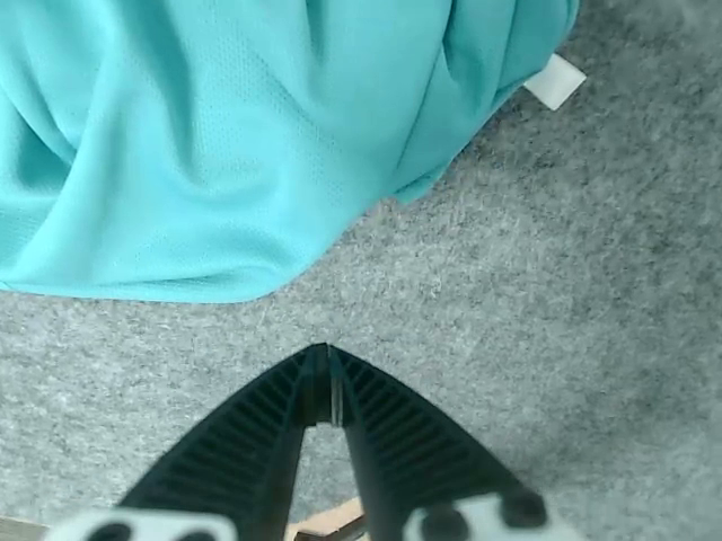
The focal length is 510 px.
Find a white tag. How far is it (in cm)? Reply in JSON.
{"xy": [553, 81], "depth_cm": 15.0}
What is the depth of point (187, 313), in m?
0.194
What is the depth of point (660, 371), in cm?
22.0
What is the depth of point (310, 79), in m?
0.127
